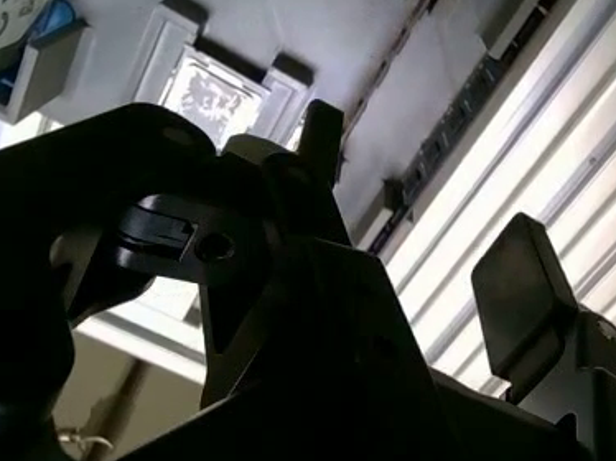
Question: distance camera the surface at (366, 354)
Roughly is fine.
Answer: 78 millimetres

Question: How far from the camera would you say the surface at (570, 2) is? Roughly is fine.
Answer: 239 millimetres

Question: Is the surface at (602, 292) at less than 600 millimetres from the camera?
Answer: Yes

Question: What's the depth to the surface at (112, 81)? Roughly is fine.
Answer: 277 millimetres

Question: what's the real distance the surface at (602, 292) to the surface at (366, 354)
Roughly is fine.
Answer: 268 millimetres

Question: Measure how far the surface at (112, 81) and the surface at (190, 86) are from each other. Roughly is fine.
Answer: 37 millimetres

